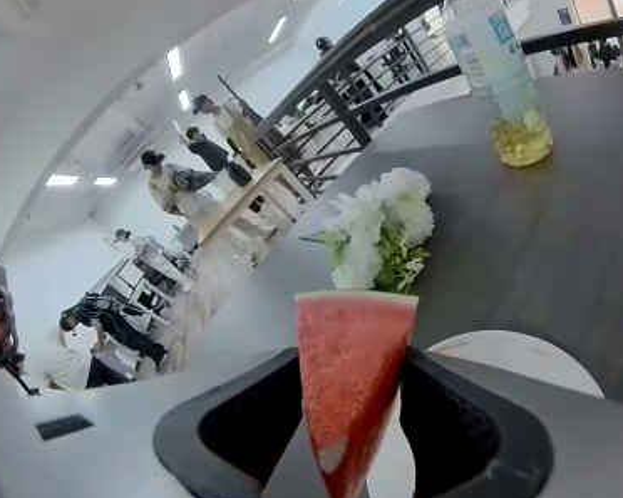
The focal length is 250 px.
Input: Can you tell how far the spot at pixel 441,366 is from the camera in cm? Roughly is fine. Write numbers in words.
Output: eight centimetres
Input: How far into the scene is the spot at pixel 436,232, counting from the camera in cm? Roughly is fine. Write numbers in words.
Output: twenty-four centimetres
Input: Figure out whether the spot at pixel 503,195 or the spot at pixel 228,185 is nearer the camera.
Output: the spot at pixel 503,195
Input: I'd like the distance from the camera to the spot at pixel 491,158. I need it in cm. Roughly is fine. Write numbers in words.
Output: twenty-five centimetres
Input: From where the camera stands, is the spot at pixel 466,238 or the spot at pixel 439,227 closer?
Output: the spot at pixel 466,238
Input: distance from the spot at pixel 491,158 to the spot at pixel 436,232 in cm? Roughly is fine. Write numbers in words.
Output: twelve centimetres
